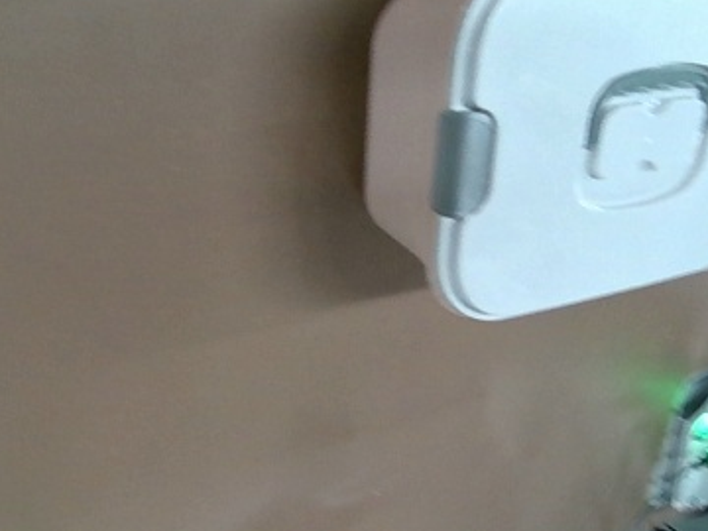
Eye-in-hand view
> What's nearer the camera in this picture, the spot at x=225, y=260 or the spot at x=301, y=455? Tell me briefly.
Should be the spot at x=225, y=260.
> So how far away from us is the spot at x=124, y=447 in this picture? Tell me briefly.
The spot at x=124, y=447 sits about 61.7 centimetres away.
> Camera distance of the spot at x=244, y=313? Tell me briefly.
Around 63.3 centimetres.
